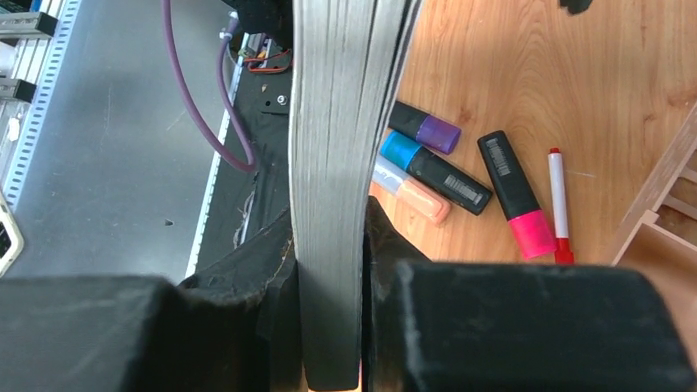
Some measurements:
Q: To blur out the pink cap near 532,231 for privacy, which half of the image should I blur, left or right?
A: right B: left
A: A
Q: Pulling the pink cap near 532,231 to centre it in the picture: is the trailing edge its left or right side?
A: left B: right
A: B
